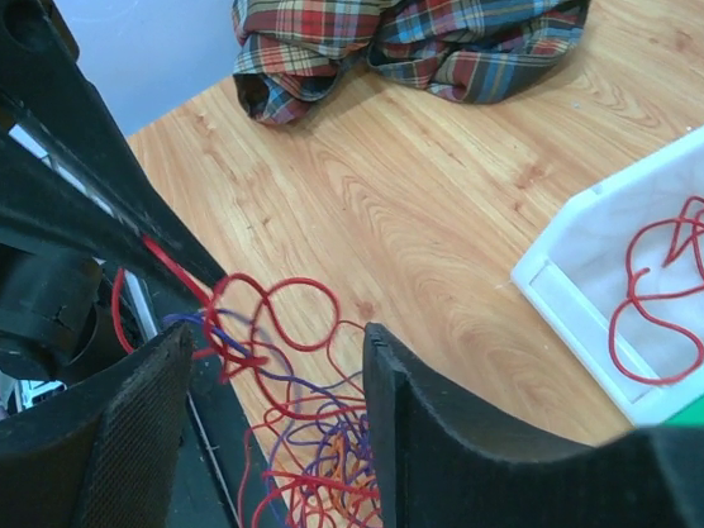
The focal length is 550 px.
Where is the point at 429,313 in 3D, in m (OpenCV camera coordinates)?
(0.055, 0.036, 0.399)

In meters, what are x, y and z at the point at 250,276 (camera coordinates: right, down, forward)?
(-0.086, 0.011, 0.451)

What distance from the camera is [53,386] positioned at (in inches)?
17.21

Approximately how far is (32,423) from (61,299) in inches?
11.11

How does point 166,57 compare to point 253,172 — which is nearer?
point 253,172

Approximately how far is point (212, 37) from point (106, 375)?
58.7 cm

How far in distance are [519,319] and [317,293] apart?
0.149m

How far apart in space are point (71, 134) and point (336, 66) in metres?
0.421

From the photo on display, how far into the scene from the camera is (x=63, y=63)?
0.105m

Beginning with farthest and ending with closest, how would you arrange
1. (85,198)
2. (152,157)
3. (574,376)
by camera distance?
(152,157) → (574,376) → (85,198)

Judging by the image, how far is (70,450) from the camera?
60 mm

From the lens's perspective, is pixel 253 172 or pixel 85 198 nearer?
pixel 85 198

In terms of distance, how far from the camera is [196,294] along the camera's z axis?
141 mm

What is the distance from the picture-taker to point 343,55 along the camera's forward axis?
1.597 ft

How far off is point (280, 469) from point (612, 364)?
0.215 meters

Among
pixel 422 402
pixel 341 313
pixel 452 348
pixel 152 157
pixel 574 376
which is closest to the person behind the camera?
pixel 422 402

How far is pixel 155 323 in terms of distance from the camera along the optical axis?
45.4 centimetres

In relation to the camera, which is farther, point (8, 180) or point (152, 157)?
point (152, 157)

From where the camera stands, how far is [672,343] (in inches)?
13.36

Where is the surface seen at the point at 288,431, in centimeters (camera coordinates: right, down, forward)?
(-4.4, 11.4, 36.7)

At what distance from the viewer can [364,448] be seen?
9.0 cm

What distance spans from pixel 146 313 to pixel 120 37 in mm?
308

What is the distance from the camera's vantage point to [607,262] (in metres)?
0.387
